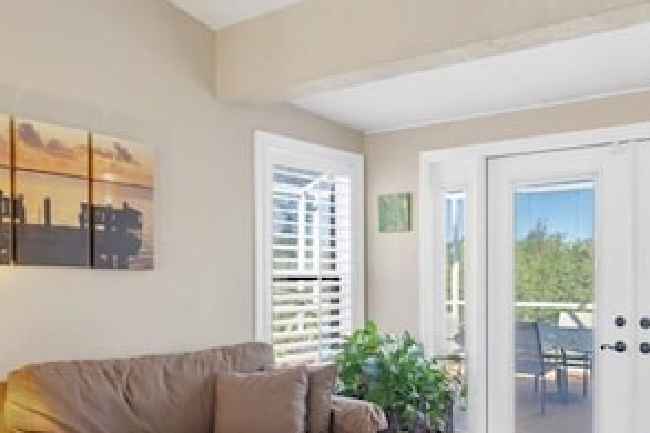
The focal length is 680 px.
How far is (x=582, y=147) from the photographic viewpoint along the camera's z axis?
4.11 m

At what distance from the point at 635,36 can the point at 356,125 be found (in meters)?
2.14

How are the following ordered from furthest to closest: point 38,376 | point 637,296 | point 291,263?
1. point 291,263
2. point 637,296
3. point 38,376

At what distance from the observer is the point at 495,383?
173 inches

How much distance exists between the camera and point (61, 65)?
346cm

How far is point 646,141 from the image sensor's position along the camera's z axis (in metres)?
3.86

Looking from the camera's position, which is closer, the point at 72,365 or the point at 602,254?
the point at 72,365

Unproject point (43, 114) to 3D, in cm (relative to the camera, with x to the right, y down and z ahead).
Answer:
(-129, -46, 336)

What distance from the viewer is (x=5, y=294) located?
3152mm

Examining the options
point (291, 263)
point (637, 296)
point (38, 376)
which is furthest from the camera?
point (291, 263)

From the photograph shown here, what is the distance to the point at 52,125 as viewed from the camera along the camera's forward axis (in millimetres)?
3369

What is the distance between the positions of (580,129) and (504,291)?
1138 millimetres

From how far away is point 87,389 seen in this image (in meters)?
3.09

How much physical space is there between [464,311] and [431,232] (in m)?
0.61

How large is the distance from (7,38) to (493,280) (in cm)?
304

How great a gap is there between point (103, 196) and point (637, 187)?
2964 mm

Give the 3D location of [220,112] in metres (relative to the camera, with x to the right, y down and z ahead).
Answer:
(-0.59, -0.59, 4.13)

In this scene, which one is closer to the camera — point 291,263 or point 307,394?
point 307,394

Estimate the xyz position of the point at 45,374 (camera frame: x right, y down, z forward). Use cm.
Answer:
(-119, 69, 301)

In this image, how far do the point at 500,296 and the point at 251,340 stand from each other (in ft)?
5.42

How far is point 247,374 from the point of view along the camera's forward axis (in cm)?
354

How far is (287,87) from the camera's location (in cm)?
371

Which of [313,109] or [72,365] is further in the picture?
[313,109]
